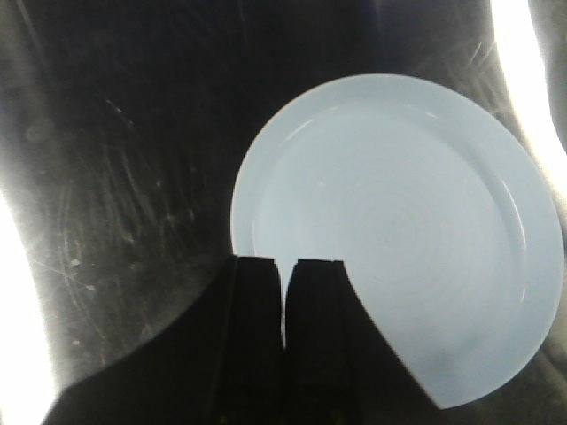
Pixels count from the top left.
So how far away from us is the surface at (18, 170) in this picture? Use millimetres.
About 240 millimetres from the camera.
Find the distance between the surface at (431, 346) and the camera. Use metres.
It's roughly 0.231 metres from the lens.
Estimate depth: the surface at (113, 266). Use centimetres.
The depth is 22.9 centimetres.
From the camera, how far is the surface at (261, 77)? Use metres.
0.273 metres or so.
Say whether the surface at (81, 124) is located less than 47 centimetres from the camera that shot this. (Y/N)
Y.
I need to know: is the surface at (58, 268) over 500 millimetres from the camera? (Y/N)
N.
